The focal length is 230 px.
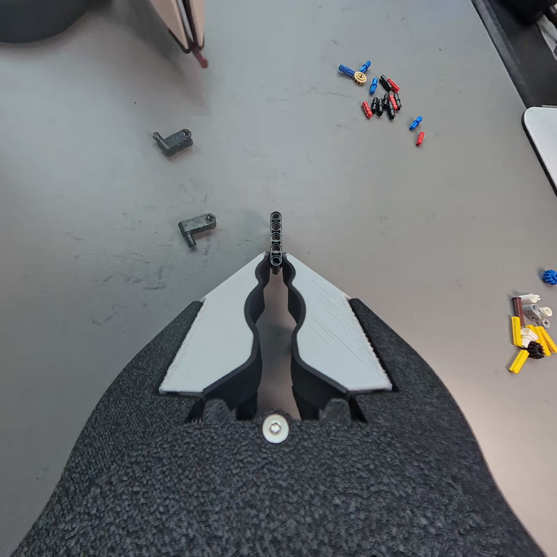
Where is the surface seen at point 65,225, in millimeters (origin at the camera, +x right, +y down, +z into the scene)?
(-125, -31, 138)

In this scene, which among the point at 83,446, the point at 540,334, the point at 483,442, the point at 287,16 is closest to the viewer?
the point at 83,446

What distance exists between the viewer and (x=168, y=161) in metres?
0.16

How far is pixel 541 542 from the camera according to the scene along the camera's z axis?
0.15 m

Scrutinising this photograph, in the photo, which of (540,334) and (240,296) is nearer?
(240,296)

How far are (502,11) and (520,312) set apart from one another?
43.3cm

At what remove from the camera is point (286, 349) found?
149 millimetres

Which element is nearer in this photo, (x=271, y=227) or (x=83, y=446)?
(x=83, y=446)

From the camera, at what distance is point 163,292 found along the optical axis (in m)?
0.14

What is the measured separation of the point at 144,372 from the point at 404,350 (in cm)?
8.0

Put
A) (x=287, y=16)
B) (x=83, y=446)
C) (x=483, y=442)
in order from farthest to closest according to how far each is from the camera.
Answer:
(x=287, y=16) > (x=483, y=442) > (x=83, y=446)

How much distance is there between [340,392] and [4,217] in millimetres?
196

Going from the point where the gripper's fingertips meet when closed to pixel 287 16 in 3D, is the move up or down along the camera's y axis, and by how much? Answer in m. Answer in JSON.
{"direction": "up", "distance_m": 0.237}

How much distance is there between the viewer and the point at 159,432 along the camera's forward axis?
5.4 cm

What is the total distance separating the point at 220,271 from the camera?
152 mm

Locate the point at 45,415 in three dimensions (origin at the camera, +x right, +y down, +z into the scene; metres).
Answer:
(-0.115, 0.067, 0.115)

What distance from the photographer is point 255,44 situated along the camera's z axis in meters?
0.21

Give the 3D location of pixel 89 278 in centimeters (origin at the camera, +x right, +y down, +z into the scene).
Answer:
(-10.8, 0.0, 13.4)

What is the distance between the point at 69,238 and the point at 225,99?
152 millimetres

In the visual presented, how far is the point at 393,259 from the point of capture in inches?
7.23

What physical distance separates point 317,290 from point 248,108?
172 mm

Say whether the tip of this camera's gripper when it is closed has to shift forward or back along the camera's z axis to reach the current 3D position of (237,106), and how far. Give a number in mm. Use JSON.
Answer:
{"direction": "forward", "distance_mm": 34}

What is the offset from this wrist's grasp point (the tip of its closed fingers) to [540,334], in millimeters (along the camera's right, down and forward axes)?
(216, 60, 40)

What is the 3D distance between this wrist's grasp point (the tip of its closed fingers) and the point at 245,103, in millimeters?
135

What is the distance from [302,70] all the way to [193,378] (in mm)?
265

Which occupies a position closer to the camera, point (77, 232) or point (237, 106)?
point (77, 232)

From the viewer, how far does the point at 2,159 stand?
13.8 cm
